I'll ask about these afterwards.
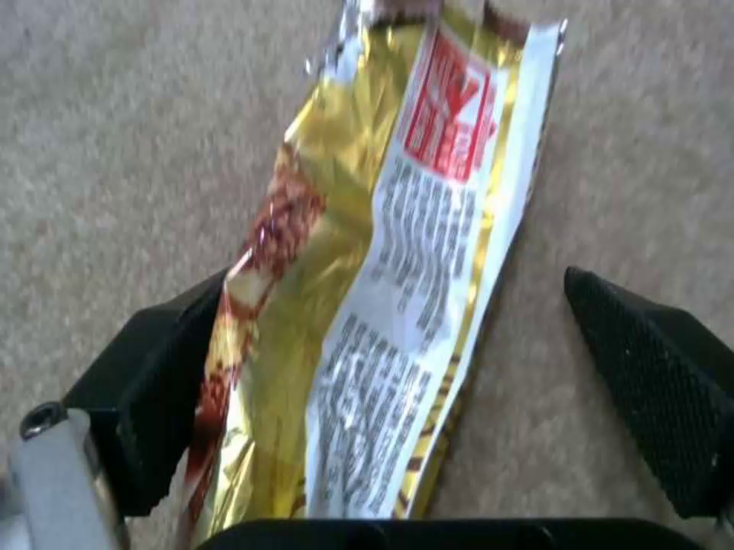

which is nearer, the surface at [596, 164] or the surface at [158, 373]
The surface at [158, 373].
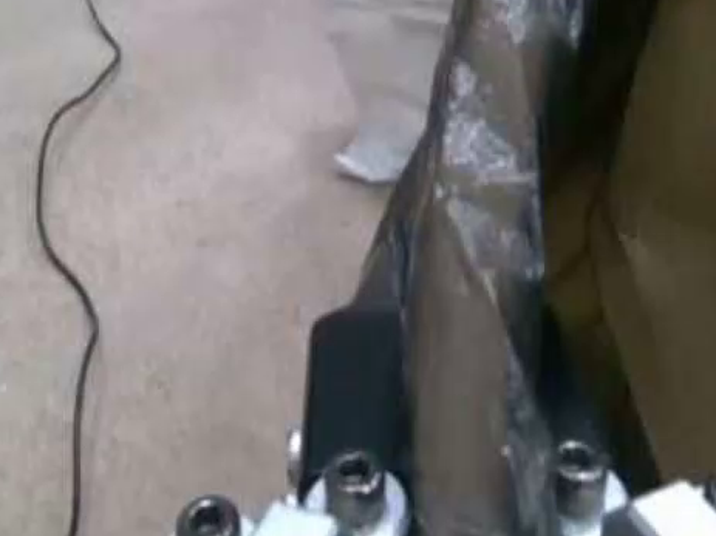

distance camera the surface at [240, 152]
102.5 cm.
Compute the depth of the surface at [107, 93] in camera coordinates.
111.6 cm.
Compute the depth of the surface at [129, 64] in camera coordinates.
117.4 cm.
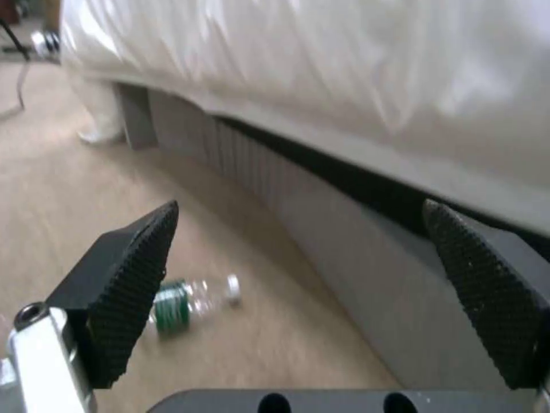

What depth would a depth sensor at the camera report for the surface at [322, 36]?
35.1 cm.
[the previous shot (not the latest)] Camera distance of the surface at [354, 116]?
108.8 cm.
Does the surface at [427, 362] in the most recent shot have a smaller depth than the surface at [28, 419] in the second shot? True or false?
True.
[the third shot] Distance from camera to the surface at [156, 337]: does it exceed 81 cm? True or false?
False.
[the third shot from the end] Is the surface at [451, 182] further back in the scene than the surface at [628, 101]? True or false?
False.
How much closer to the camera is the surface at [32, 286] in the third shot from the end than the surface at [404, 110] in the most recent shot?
17.3 cm.
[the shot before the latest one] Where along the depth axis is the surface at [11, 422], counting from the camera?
71.8 cm.
